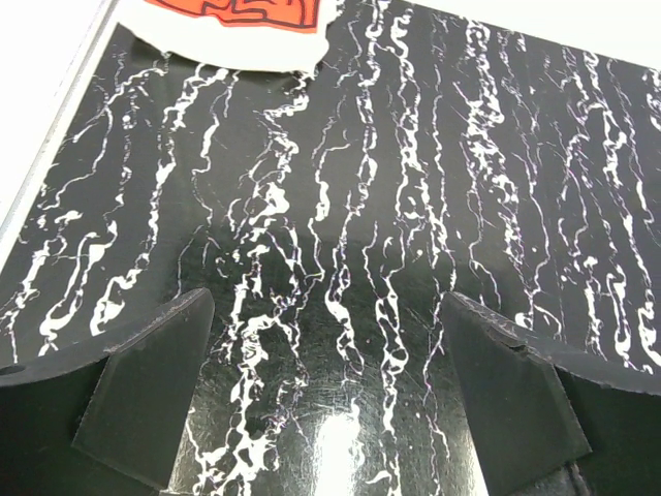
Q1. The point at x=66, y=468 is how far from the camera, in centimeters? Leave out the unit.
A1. 7.1

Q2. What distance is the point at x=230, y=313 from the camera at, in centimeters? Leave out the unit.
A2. 39.2

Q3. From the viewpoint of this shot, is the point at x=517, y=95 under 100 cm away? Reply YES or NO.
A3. YES.

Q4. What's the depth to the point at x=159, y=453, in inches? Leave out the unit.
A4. 4.2

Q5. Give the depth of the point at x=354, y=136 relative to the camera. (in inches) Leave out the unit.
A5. 20.0

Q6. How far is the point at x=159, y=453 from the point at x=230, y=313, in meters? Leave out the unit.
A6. 0.290

